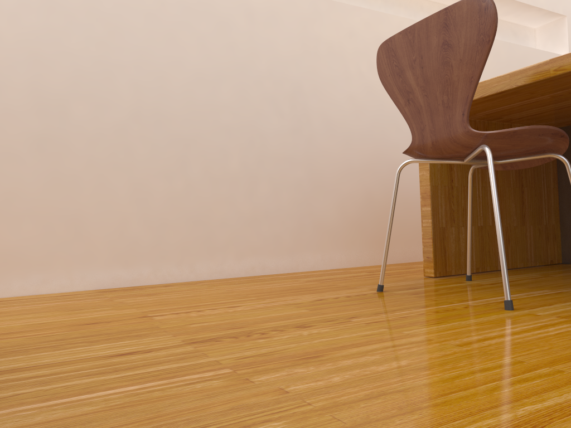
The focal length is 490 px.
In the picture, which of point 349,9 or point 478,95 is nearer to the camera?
point 478,95

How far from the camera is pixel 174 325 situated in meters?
0.99

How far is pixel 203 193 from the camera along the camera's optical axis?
1.89 meters

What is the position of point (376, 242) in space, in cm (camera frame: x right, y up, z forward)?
(42, -13, 230)

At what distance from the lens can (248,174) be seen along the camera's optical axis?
199cm

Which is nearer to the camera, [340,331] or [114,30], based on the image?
[340,331]

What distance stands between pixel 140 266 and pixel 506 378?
1.42m

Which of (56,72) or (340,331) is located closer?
(340,331)

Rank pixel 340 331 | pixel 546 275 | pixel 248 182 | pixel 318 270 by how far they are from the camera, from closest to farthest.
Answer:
1. pixel 340 331
2. pixel 546 275
3. pixel 248 182
4. pixel 318 270

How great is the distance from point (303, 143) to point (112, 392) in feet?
5.40

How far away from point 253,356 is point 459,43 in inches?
33.6

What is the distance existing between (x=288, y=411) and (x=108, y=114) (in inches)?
58.4

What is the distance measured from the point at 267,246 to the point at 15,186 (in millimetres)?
928

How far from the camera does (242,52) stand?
2.00 meters

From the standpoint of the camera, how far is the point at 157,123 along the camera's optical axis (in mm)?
1817

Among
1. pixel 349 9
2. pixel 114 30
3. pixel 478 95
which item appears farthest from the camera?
pixel 349 9

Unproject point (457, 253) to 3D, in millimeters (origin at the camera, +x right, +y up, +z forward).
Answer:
(602, -139, 1730)

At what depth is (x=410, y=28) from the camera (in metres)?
1.25

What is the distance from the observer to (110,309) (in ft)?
4.06

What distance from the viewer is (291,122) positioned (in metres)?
2.10

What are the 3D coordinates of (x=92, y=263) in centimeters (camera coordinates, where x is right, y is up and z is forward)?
(-66, -17, 169)

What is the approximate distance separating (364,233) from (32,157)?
4.55ft

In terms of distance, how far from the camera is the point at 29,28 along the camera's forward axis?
1622 mm
